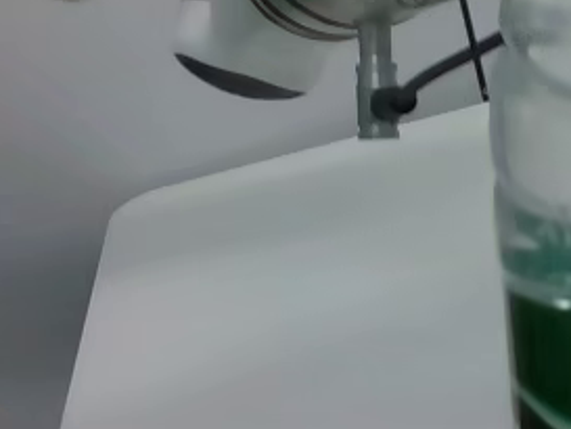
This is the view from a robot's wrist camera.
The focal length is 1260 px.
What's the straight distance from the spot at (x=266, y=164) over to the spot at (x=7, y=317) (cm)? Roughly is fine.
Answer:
20 centimetres
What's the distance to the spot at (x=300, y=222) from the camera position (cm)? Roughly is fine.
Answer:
69 centimetres
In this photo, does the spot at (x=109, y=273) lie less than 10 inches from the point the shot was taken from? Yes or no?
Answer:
No
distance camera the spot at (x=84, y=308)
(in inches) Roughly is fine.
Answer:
32 inches
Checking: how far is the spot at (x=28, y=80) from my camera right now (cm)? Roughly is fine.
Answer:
75 centimetres
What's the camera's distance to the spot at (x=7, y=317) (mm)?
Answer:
825 millimetres
